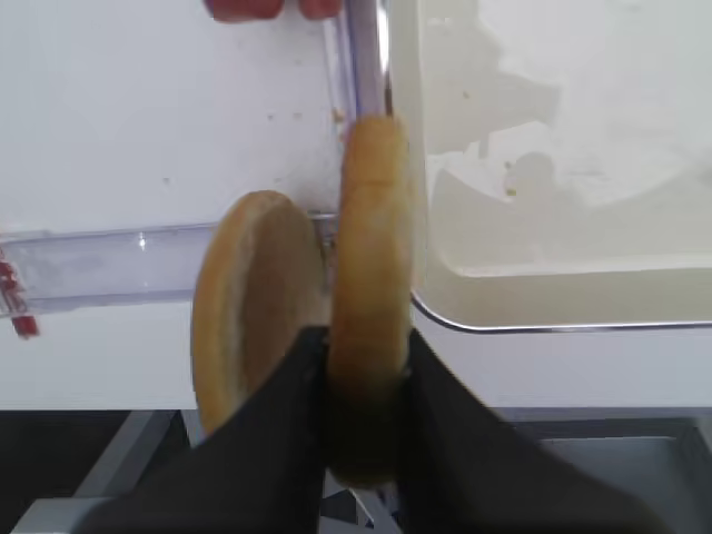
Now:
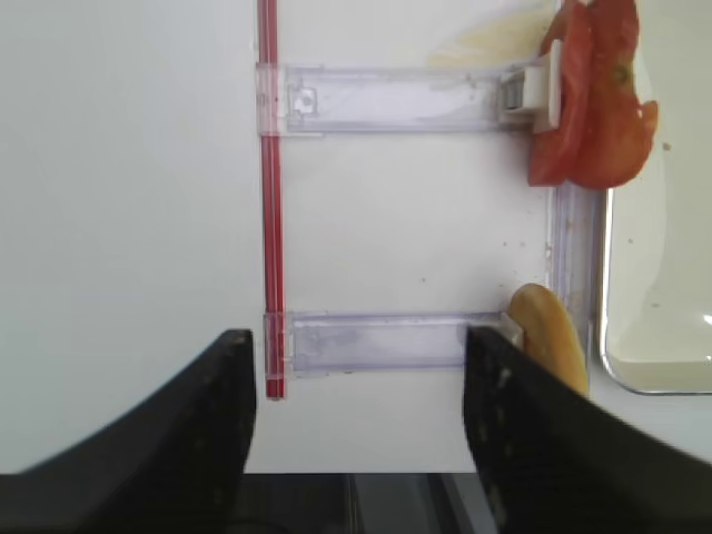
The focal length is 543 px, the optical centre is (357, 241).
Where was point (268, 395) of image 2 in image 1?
[19, 334]
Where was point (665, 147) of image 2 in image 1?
out of view
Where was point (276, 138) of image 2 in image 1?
out of view
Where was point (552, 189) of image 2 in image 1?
[328, 17]
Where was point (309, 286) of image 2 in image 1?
[13, 198]
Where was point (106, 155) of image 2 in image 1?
out of view
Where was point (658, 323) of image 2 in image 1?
[521, 223]
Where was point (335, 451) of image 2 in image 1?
[117, 391]
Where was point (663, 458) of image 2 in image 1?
on the gripper
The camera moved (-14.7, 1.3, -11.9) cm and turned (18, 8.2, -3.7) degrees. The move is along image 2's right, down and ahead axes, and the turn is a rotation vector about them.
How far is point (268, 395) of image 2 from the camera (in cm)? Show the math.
In image 1: (19, 334)
Lens distortion: small
With the camera's turn undone = (19, 334) rotated by (-18, -8.2, 3.7) degrees = (-163, 519)
Shift in x = -163 - 268 = -431 px
Pixels from centre = -163 - 357 = -520 px
Depth = (focal length * move right - pixels from centre * move ahead) / shift = (543 * (-14.7) - (-520) * (-11.9)) / (-431) = (-7982.1 - 6188) / (-431) = -14170.1 / (-431) = 32.9 cm
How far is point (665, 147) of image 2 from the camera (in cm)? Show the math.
In image 1: out of view, so can't triangulate
Depth by eye ~ 31.0 cm
